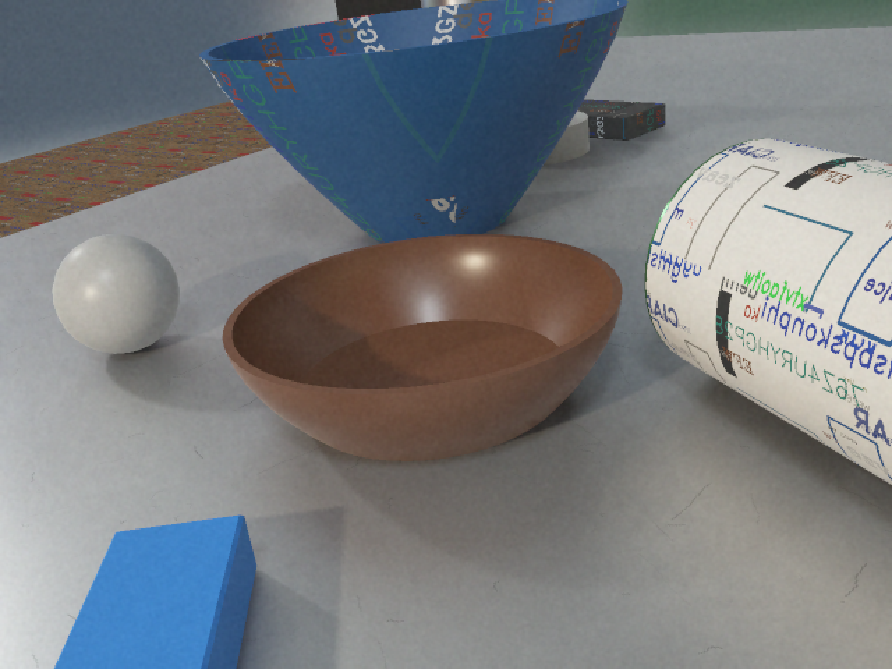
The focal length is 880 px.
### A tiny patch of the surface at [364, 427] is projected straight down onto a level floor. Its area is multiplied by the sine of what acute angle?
27 deg

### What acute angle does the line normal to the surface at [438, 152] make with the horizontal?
34 deg

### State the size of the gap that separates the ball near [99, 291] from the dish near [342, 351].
4.7 centimeters

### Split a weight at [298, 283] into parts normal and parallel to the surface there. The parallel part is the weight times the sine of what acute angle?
77 deg

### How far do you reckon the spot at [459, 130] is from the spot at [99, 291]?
14.2 centimeters

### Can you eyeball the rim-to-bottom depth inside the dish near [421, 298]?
2.5 centimeters

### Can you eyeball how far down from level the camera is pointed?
24 deg

